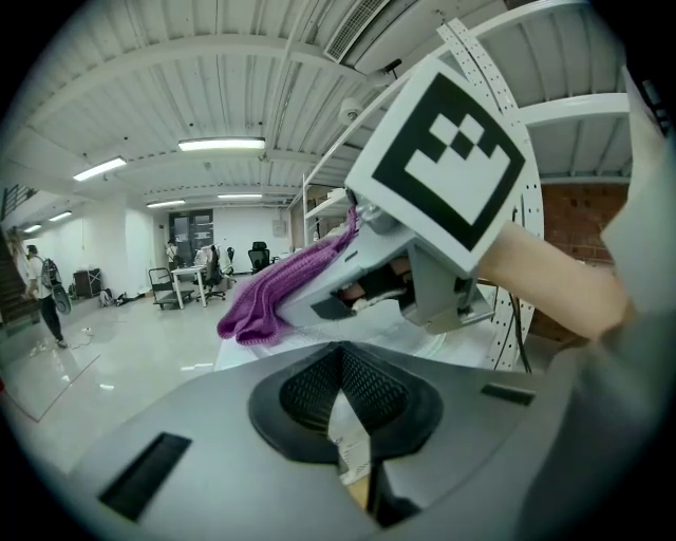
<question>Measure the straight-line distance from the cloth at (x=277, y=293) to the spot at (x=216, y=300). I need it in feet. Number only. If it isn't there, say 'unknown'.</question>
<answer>13</answer>
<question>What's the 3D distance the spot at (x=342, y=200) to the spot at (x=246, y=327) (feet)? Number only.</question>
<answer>4</answer>
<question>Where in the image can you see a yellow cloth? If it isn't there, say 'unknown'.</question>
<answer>unknown</answer>
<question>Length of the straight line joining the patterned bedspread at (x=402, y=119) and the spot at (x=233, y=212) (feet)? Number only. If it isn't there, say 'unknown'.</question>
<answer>unknown</answer>
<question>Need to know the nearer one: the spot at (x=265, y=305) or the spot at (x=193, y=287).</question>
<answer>spot at (x=265, y=305)</answer>
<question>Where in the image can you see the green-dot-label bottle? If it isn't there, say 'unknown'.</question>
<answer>unknown</answer>
